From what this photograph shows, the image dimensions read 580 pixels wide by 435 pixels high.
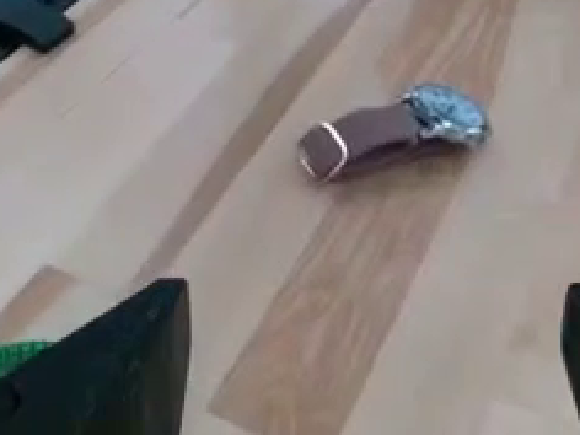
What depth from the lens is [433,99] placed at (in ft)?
1.23

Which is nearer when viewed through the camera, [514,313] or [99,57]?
[514,313]

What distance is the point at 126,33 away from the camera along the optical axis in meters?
0.43

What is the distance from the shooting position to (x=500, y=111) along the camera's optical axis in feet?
1.32

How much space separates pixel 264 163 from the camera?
367 mm

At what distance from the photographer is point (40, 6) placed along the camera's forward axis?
1.386 feet

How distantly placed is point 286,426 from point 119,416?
0.690ft

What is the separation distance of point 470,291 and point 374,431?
76 millimetres

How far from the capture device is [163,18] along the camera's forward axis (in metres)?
0.44

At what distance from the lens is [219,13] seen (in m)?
0.44

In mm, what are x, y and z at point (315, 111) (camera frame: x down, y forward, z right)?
(-52, 394, 13)

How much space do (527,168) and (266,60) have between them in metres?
0.14

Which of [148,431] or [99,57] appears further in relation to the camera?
[99,57]

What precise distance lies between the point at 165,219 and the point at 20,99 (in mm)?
105

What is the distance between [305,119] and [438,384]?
5.94 inches

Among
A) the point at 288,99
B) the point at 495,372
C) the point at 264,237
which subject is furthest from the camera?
the point at 288,99

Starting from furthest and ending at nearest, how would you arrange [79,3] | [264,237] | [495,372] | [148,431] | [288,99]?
[79,3] > [288,99] > [264,237] > [495,372] > [148,431]

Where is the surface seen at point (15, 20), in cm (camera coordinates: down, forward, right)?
(-10.2, 41.2, -14.1)

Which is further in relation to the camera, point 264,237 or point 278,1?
point 278,1

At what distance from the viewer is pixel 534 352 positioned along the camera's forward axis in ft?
1.01

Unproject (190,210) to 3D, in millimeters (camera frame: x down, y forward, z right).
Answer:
(-3, 345, -42)

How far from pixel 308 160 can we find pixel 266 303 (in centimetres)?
7.6

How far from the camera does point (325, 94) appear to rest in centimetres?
40.3
